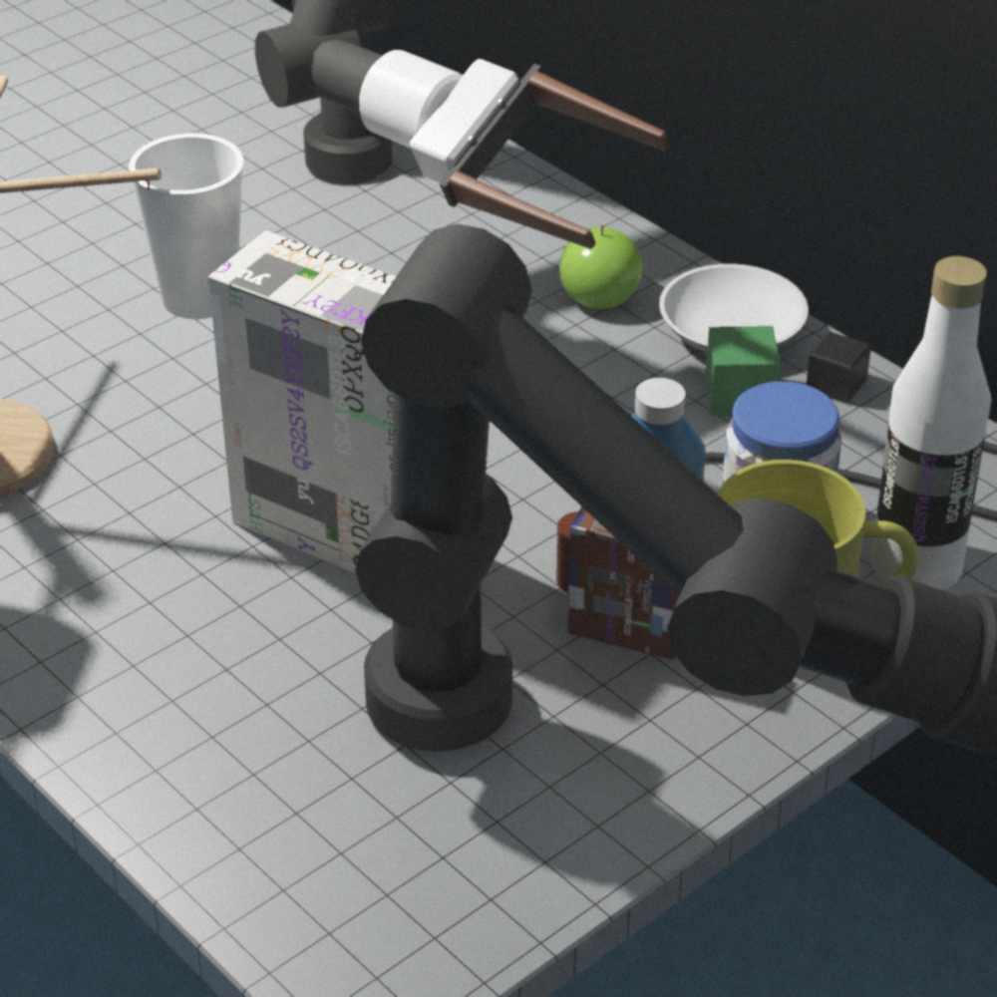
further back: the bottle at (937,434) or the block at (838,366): block
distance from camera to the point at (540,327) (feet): 5.7
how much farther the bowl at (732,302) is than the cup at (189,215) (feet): 1.0
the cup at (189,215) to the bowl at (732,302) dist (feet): 1.5
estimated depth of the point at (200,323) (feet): 5.7
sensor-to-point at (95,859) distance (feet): 4.4
